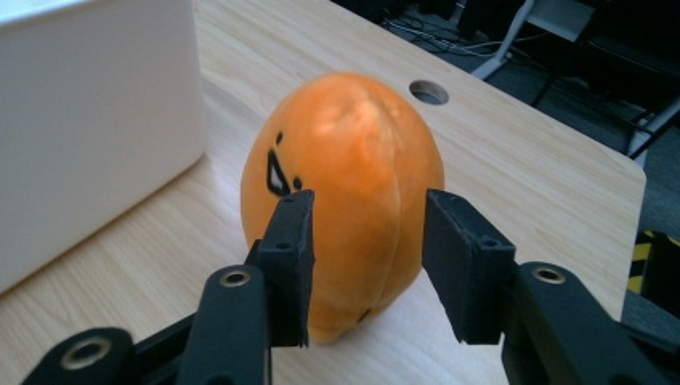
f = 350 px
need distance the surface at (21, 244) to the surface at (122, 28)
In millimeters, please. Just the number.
132
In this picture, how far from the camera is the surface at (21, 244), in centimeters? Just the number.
19.3
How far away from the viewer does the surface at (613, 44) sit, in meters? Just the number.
1.390
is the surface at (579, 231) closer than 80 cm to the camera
yep
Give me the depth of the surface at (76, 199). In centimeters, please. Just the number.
20.6
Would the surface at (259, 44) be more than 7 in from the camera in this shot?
yep
